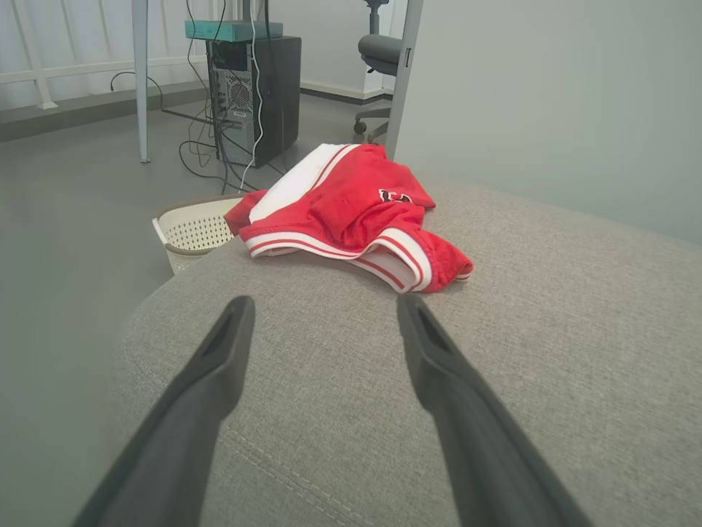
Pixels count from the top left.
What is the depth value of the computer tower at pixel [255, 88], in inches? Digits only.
50.2
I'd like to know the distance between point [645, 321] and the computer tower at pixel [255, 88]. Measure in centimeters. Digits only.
133.0
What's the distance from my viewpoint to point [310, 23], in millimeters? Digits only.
2474
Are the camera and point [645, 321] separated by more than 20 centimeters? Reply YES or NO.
YES
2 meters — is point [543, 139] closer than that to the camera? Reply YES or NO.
YES
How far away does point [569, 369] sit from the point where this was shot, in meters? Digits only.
0.244
